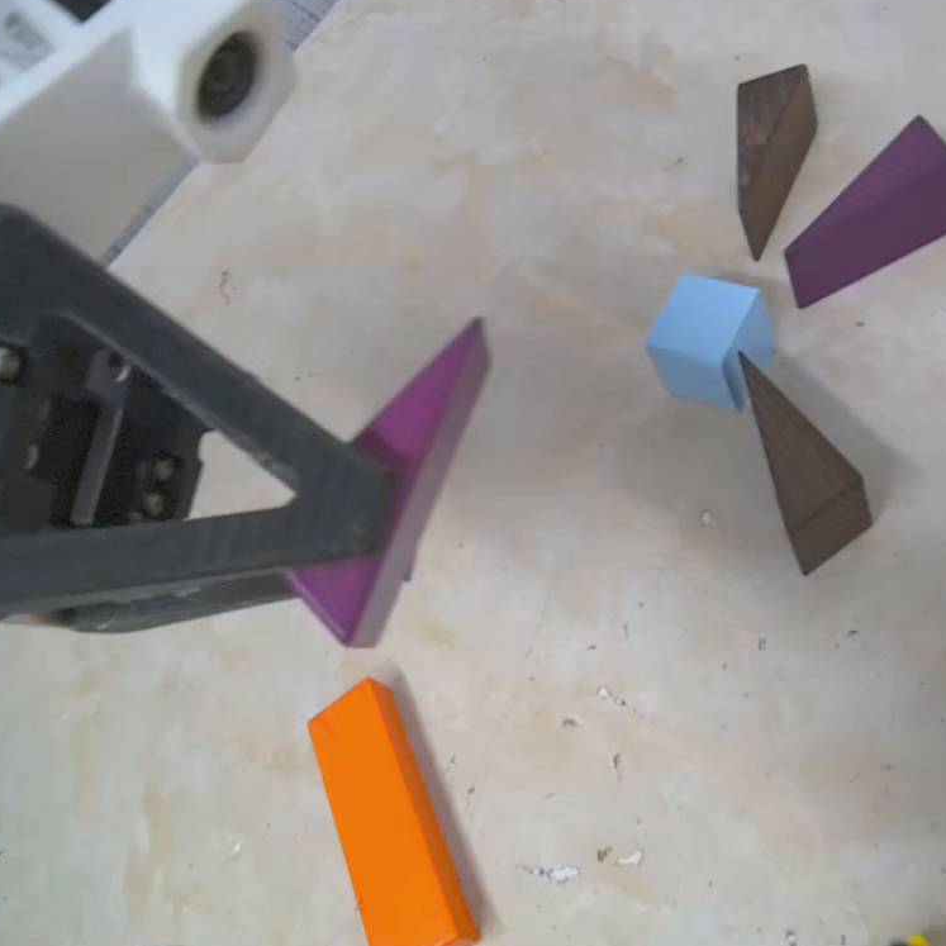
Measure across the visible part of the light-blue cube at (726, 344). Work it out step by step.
Actual size ~ 4.2 cm
Endpoints: (653, 327), (773, 356)
Apparent size = sqrt((773 - 653)**2 + (356 - 327)**2) = 123 px
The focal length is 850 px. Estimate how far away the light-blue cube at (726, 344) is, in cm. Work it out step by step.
Distance from the camera = focal length * actual size / apparent size = 850 * 4.2 / 123 = 29.0 cm
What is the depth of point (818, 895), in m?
0.22
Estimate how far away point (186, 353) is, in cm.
13.9
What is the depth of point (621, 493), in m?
0.30
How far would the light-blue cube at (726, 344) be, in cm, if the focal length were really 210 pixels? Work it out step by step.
Distance from the camera = focal length * actual size / apparent size = 210 * 4.2 / 123 = 7.2 cm
